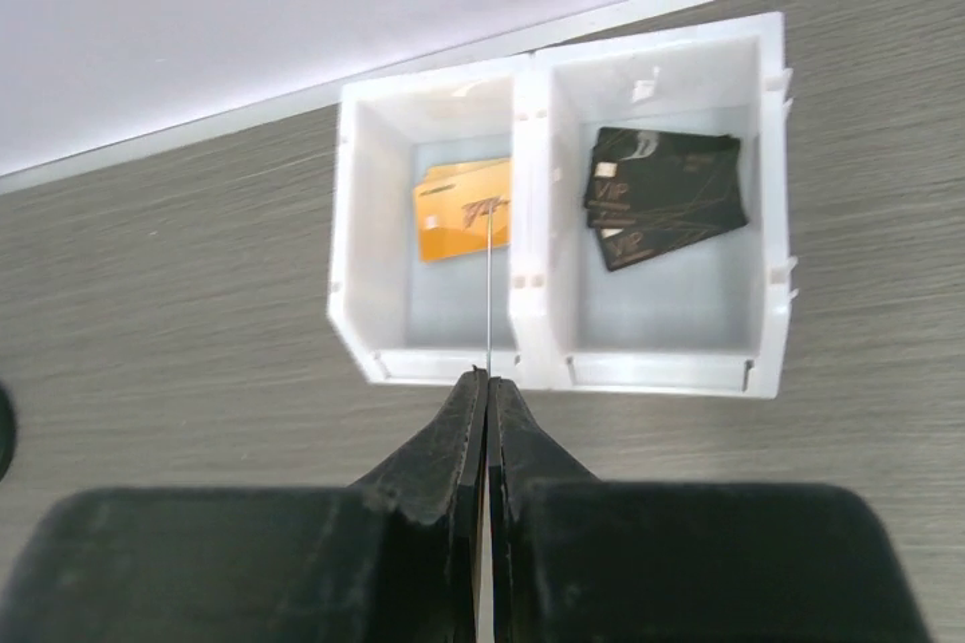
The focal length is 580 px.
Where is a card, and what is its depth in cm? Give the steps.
Pixel: (463, 200)
Edges: (458, 172), (474, 251)
Size in the image = √((474 - 458)² + (251 - 172)²) = 81 px
Physical size ≈ 5.4 cm
Distance = focal length × physical size / size in the image = 580 × 5.4 / 81 = 38.7 cm
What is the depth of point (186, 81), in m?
0.444
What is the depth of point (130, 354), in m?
0.493
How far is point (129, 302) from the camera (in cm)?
49.9
